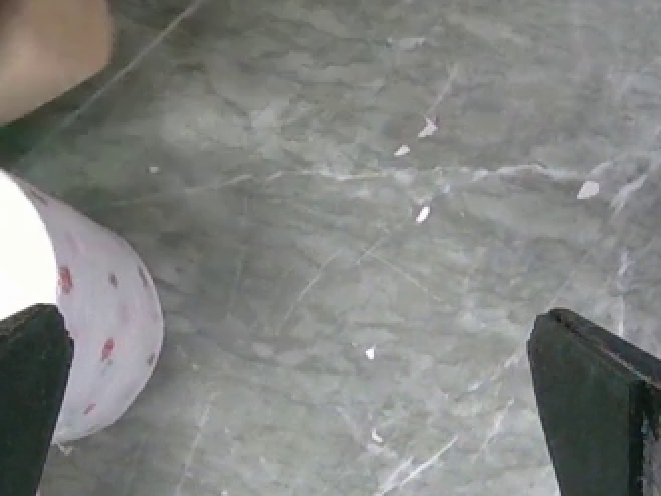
The scene depth at the spot at (63,227) is 268 mm.
The estimated distance from the spot at (244,326) to the spot at (631,276) is 174 mm.
Taking depth into account, the spot at (63,227) and the spot at (432,227) are 165 mm apart.
In camera coordinates, the spot at (631,276) has a depth of 348 mm.
